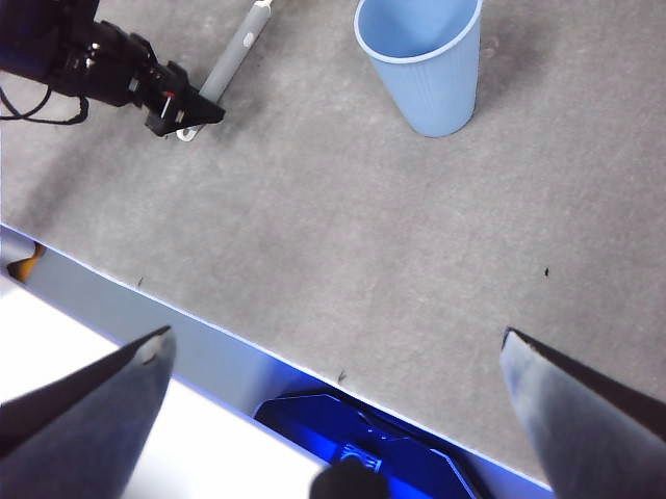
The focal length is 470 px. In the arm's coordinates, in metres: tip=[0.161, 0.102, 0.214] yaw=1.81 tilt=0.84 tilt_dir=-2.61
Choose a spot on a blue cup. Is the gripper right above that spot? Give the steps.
Blue cup: pixel (419, 44)
Going straight down, the gripper lands at: (433, 411)
Offset right in the image ~ 0.017 m (measured in the arm's xy plane; from this camera angle, the point appears left of the landing spot)
Offset up in the image ~ 0.261 m
Image right, in the arm's axes = (cos(yaw), sin(yaw)) = (cos(1.81), sin(1.81)) = (-0.237, 0.972)
Image up, in the arm's axes = (-sin(yaw), cos(yaw)) = (-0.972, -0.237)
Move = offset right * image right + offset up * image up = 0.017 * (-0.237, 0.972) + 0.261 * (-0.972, -0.237) = (-0.258, -0.045) m
Goal = tip + move = (0.161, 0.102) + (-0.258, -0.045) = (-0.097, 0.057) m
Distance to move = sqrt((-0.258)**2 + (-0.045)**2) = 0.262 m
Lined up (within 0.02 m)? 0.262 >= 0.02, so no
